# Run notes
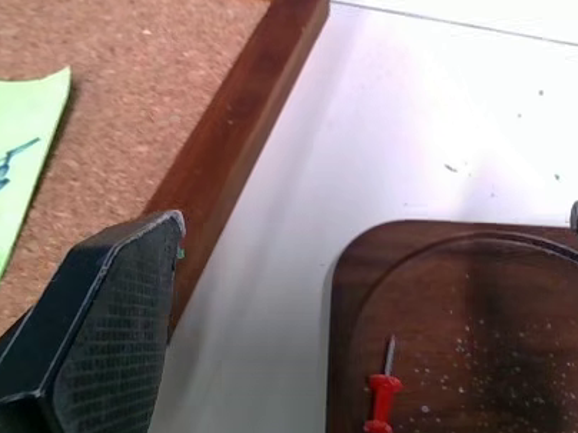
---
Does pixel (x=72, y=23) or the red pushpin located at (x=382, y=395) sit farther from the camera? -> Pixel (x=72, y=23).
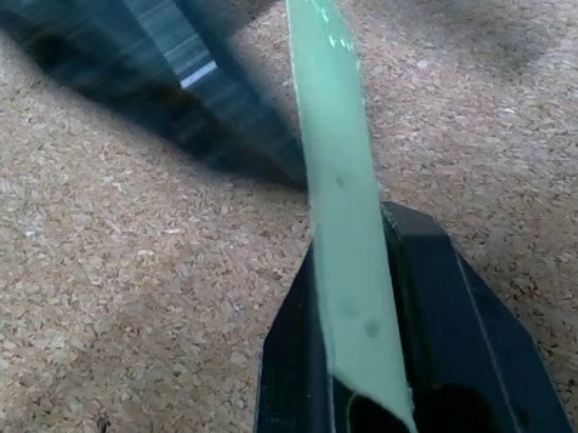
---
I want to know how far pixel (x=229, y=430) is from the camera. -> About 9.2 cm.
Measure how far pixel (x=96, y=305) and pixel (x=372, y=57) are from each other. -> About 9.1 cm.
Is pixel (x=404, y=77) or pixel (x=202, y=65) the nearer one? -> Pixel (x=202, y=65).
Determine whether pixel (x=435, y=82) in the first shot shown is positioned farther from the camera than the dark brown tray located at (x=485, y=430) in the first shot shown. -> Yes.
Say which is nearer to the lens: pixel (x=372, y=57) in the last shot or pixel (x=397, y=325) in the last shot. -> Pixel (x=397, y=325) in the last shot.
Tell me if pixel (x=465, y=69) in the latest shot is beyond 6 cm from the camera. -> Yes.
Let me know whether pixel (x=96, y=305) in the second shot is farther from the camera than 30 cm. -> No.
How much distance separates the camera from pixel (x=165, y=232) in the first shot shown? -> About 9.7 cm.
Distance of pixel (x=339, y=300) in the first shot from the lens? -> About 14.4 cm.
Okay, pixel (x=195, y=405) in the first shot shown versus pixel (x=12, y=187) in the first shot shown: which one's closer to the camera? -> Pixel (x=195, y=405) in the first shot shown.
